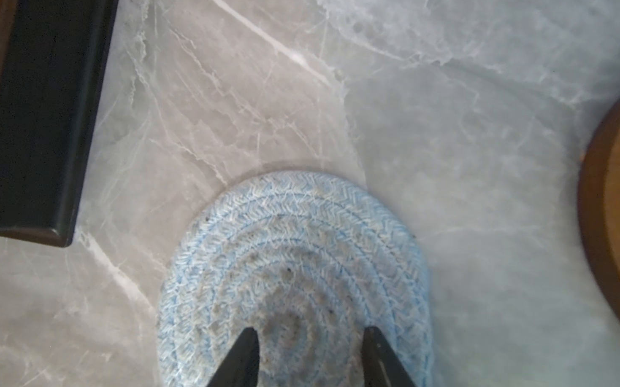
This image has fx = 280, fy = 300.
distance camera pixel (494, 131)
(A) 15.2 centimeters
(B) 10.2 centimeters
B
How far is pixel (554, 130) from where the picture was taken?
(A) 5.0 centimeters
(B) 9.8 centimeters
B
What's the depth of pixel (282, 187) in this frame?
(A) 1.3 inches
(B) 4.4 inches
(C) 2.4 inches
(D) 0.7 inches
B
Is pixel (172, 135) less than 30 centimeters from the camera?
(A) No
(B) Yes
B
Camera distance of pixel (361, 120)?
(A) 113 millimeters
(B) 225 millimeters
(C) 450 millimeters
A
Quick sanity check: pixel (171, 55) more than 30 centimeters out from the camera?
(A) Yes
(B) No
B
